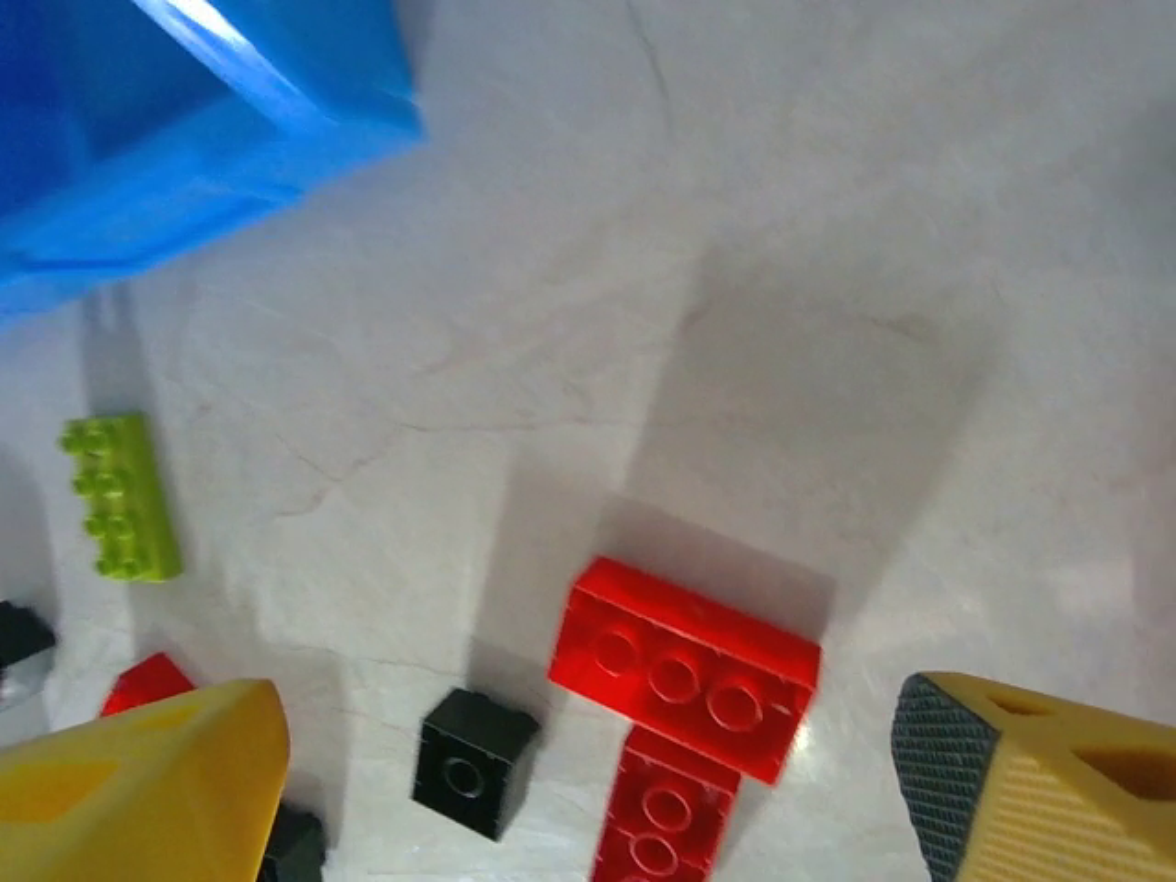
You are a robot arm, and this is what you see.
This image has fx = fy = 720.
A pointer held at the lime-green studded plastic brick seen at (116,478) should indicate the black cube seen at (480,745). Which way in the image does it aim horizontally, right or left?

right

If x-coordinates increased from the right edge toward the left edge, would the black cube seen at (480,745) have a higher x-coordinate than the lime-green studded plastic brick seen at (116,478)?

no

